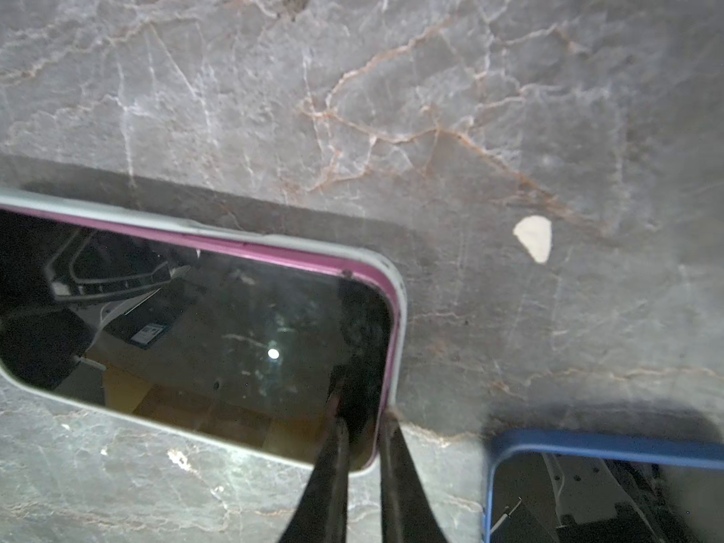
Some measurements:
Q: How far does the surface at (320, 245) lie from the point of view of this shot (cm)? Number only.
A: 9.1
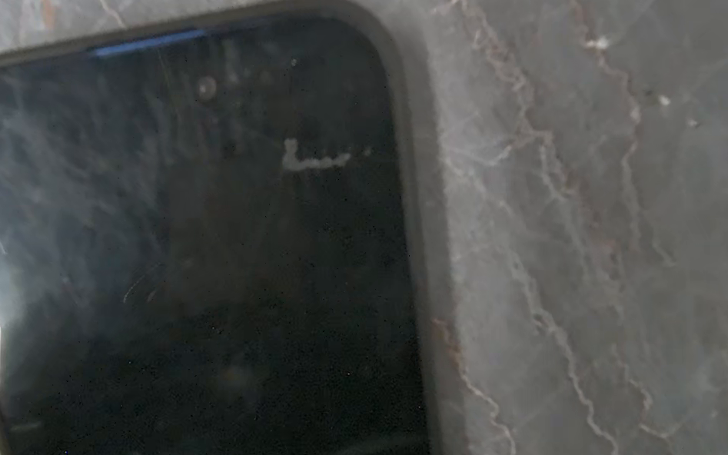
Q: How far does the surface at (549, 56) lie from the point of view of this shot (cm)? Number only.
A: 9.9
